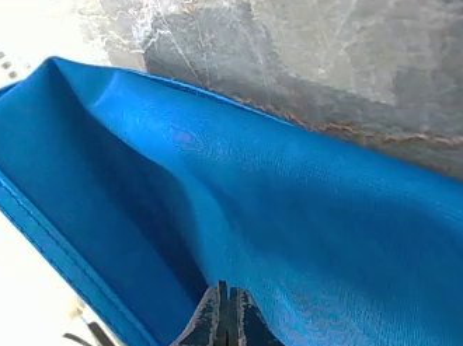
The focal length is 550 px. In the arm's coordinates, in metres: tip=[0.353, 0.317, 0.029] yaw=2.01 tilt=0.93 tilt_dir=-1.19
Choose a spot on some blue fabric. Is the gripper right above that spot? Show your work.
Blue fabric: at (415, 285)
Spot straight below the gripper: (263, 278)
Gap right in the image ≈ 0.042 m
Gap up in the image ≈ 0.042 m
Image right, in the arm's axes = (cos(yaw), sin(yaw)) = (cos(2.01), sin(2.01)) = (-0.425, 0.905)
Image up, in the arm's axes = (-sin(yaw), cos(yaw)) = (-0.905, -0.425)
Move = gap right × image right + gap up × image up = 0.042 × (-0.425, 0.905) + 0.042 × (-0.905, -0.425) = (-0.056, 0.020) m
Target = tip + move = (0.353, 0.317) + (-0.056, 0.020) = (0.297, 0.337) m
Distance to move = √((-0.056)² + 0.020²) = 0.059 m
Lined up (within 0.02 m)? 0.059 ≥ 0.02, so no
